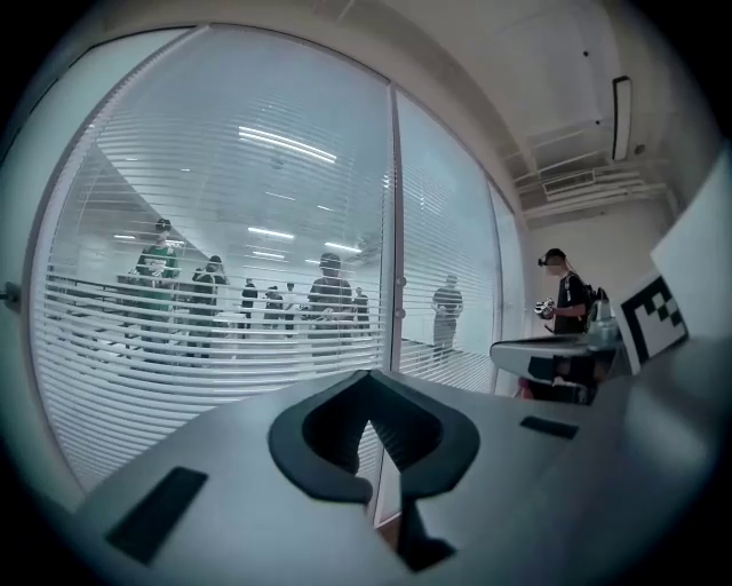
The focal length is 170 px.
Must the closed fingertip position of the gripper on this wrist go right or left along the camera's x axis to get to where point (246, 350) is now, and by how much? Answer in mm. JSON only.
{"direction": "left", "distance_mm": 249}

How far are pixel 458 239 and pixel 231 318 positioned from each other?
0.890 meters

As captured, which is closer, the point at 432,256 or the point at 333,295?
the point at 333,295

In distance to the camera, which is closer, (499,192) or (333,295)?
(333,295)

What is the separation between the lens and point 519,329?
1.318 metres

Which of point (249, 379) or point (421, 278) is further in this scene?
point (421, 278)

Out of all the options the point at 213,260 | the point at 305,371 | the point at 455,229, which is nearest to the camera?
the point at 213,260

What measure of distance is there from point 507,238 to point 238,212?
1805mm

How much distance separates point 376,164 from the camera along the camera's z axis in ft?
1.670

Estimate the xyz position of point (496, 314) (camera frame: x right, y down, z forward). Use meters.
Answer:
(0.871, 0.151, 0.983)

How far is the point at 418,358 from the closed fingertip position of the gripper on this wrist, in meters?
0.505

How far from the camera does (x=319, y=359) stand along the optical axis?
1.248 feet

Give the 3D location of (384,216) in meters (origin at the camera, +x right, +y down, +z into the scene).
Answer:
(0.059, -0.233, 0.511)

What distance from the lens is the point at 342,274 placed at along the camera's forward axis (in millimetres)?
428

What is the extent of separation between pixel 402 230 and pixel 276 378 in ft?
1.761

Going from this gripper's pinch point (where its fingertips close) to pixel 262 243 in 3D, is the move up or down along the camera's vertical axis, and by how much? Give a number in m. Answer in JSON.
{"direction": "up", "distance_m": 0.156}

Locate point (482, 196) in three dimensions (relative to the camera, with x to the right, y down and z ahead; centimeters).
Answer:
(83.3, -68.6, 101.0)

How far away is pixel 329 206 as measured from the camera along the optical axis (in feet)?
1.367

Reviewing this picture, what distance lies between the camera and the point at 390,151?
0.551 m

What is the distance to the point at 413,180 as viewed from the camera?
0.603 metres

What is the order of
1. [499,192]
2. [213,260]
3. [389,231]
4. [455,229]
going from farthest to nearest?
[499,192]
[455,229]
[389,231]
[213,260]

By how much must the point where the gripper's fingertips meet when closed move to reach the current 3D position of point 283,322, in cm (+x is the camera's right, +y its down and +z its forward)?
(-18.5, 1.2, 23.4)

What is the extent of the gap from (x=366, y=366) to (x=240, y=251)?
411 mm

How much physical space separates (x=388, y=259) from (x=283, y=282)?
0.301 m

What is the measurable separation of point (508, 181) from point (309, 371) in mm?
2900

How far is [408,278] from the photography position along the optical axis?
0.546 m

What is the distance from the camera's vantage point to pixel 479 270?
0.858m
